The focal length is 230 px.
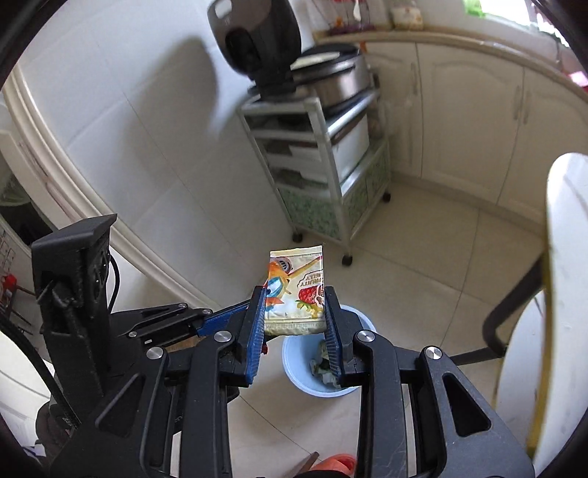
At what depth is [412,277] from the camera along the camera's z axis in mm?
823

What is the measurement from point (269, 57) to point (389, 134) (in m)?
0.723

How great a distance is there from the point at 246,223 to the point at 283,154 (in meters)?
0.311

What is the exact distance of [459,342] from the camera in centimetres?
59.1

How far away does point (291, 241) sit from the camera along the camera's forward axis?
110.6 centimetres

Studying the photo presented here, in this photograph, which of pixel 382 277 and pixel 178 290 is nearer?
pixel 178 290

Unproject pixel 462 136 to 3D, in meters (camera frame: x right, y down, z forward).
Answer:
(0.699, -0.411, 0.667)

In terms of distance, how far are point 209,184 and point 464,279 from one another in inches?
40.56

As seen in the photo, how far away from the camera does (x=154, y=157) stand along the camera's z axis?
52.2cm

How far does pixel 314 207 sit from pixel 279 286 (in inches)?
28.47

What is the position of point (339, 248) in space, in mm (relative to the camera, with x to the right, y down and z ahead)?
(222, 51, 1023)

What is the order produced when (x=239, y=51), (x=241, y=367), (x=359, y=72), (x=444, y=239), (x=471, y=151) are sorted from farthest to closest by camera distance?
(x=444, y=239), (x=471, y=151), (x=359, y=72), (x=239, y=51), (x=241, y=367)

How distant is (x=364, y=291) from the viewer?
2.825 ft

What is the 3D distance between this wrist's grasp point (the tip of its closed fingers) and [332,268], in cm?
86.9

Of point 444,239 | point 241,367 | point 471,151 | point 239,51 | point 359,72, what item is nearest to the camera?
point 241,367

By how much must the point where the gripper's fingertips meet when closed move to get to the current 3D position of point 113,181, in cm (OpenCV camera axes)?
(-47.3, -18.4, 32.4)

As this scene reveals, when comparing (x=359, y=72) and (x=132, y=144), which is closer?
(x=132, y=144)

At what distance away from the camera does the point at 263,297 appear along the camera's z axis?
0.368 feet

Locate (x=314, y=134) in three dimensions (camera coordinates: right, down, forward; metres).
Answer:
(0.060, -0.267, 0.543)

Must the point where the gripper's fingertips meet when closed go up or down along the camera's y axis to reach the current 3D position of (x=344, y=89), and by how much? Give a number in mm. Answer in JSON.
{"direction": "up", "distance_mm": 439}

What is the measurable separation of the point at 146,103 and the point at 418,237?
1.135m

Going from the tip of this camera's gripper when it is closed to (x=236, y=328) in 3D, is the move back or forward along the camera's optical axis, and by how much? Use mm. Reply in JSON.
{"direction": "back", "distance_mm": 45}

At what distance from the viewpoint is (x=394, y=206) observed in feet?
3.496

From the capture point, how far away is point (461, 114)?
600mm

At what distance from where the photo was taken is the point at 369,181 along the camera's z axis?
0.858 metres

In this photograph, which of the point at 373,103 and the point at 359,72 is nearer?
the point at 359,72

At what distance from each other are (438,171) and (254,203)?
0.852 meters
